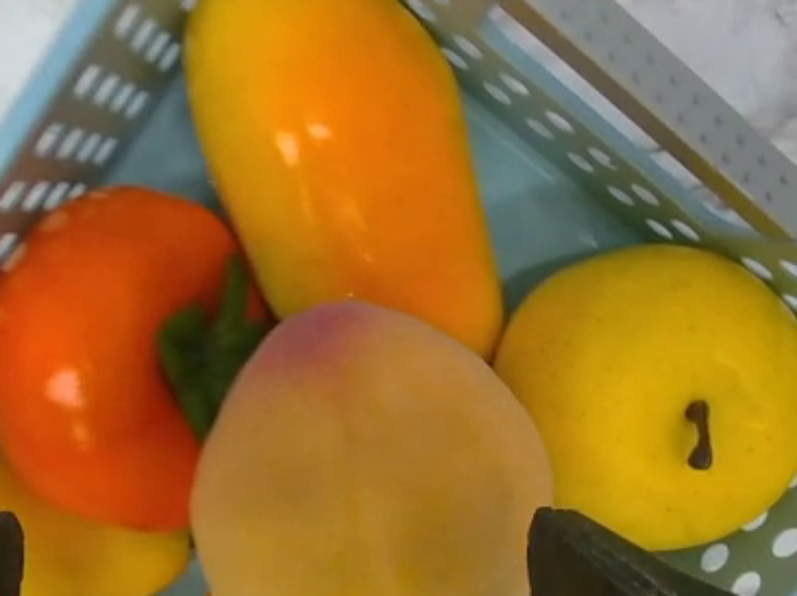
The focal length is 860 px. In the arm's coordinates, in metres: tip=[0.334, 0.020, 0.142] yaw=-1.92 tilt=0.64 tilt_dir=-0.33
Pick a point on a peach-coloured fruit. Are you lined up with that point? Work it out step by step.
Peach-coloured fruit: pixel (364, 494)
Going straight down, the gripper lands at: (276, 502)
Offset right in the picture: about 0.017 m
Offset up in the picture: about 0.004 m
Picture right, in the arm's axes = (cos(yaw), sin(yaw)) = (cos(-1.92), sin(-1.92)) = (-0.342, -0.940)
Picture up, in the arm's axes = (-sin(yaw), cos(yaw)) = (0.940, -0.342)
Move = offset right * picture right + offset up * picture up = 0.017 * (-0.342, -0.940) + 0.004 * (0.940, -0.342) = (-0.002, -0.017) m
Goal = tip + move = (0.334, 0.020) + (-0.002, -0.017) = (0.332, 0.003) m
Length of the move = sqrt((-0.002)^2 + (-0.017)^2) = 0.017 m
Lined up (within 0.02 m)? 0.017 < 0.02, so yes
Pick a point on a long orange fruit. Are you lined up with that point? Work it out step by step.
Long orange fruit: pixel (342, 135)
Going straight down, the gripper lands at: (276, 502)
Offset right in the picture: about 0.014 m
Offset up in the picture: about 0.071 m
Picture right, in the arm's axes = (cos(yaw), sin(yaw)) = (cos(-1.92), sin(-1.92)) = (-0.342, -0.940)
Picture up, in the arm's axes = (-sin(yaw), cos(yaw)) = (0.940, -0.342)
Move = offset right * picture right + offset up * picture up = 0.014 * (-0.342, -0.940) + 0.071 * (0.940, -0.342) = (0.062, -0.037) m
Goal = tip + move = (0.334, 0.020) + (0.062, -0.037) = (0.396, -0.017) m
Length of the move = sqrt(0.062^2 + (-0.037)^2) = 0.072 m
Lined up (within 0.02 m)? 0.072 >= 0.02, so no
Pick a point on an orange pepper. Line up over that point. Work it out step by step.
Orange pepper: pixel (92, 353)
Going straight down, the gripper lands at: (276, 502)
Offset right in the picture: about -0.041 m
Offset up in the picture: about 0.023 m
Picture right, in the arm's axes = (cos(yaw), sin(yaw)) = (cos(-1.92), sin(-1.92)) = (-0.342, -0.940)
Picture up, in the arm's axes = (-sin(yaw), cos(yaw)) = (0.940, -0.342)
Move = offset right * picture right + offset up * picture up = -0.041 * (-0.342, -0.940) + 0.023 * (0.940, -0.342) = (0.036, 0.031) m
Goal = tip + move = (0.334, 0.020) + (0.036, 0.031) = (0.370, 0.051) m
Length of the move = sqrt(0.036^2 + 0.031^2) = 0.048 m
Lined up before moving (within 0.02 m)? 0.048 >= 0.02, so no
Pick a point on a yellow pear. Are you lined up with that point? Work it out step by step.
Yellow pear: pixel (658, 396)
Going straight down, the gripper lands at: (276, 502)
Offset right in the picture: about 0.086 m
Offset up in the picture: about 0.012 m
Picture right, in the arm's axes = (cos(yaw), sin(yaw)) = (cos(-1.92), sin(-1.92)) = (-0.342, -0.940)
Picture up, in the arm's axes = (-sin(yaw), cos(yaw)) = (0.940, -0.342)
Move = offset right * picture right + offset up * picture up = 0.086 * (-0.342, -0.940) + 0.012 * (0.940, -0.342) = (-0.018, -0.085) m
Goal = tip + move = (0.334, 0.020) + (-0.018, -0.085) = (0.316, -0.065) m
Length of the move = sqrt((-0.018)^2 + (-0.085)^2) = 0.087 m
Lined up (within 0.02 m)? 0.087 >= 0.02, so no
